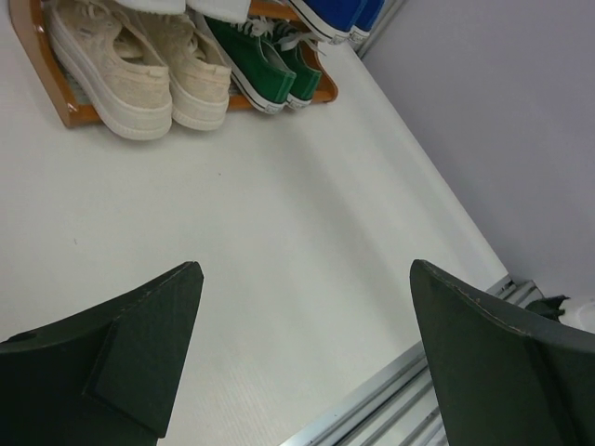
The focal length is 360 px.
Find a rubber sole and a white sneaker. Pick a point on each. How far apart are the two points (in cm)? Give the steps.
Rubber sole: at (128, 121), depth ≈ 41.1 cm
White sneaker: at (98, 45), depth ≈ 39.3 cm
Difference across the image ≈ 8.2 cm
Depth difference = 41.1 - 39.3 = 1.8 cm
Total distance = √(difference across the image² + depth difference²) = √(8.2² + 1.8²) = 8.4 cm
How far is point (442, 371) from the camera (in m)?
0.11
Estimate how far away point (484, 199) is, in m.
0.84
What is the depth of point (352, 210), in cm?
61.8
